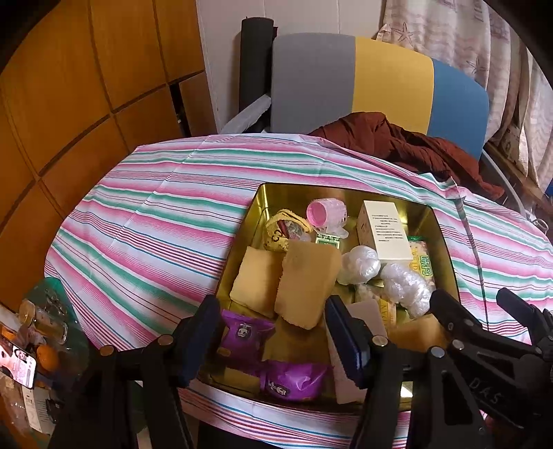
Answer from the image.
[request] Is distance camera to the pink hair roller located at (x=327, y=214) smaller than 0.15 m?
A. No B. Yes
[reply] A. No
[request] Using depth, how far is the spot at pixel (x=283, y=334) from the striped tablecloth located at (x=156, y=221)?
A. 0.170 m B. 0.288 m
[reply] B. 0.288 m
[request] From the camera, how far is the white box located at (x=384, y=231)?
A. 0.231 m B. 0.505 m
[reply] A. 0.231 m
[request] Judge whether the striped tablecloth located at (x=156, y=221) lies more than 0.2 m away from the camera.
A. No B. Yes
[reply] B. Yes
[request] I want to know how far the open gold tin located at (x=242, y=249) is from the camera.
A. 0.440 m B. 0.082 m C. 0.252 m D. 0.144 m
[reply] C. 0.252 m
[request] I want to know how far the spot at pixel (x=305, y=197) is from the pink hair roller located at (x=327, y=214).
A. 0.035 m B. 0.018 m C. 0.066 m D. 0.127 m
[reply] C. 0.066 m
[request] the depth at the spot at pixel (x=305, y=197)?
A. 0.305 m B. 0.172 m C. 0.540 m
[reply] A. 0.305 m
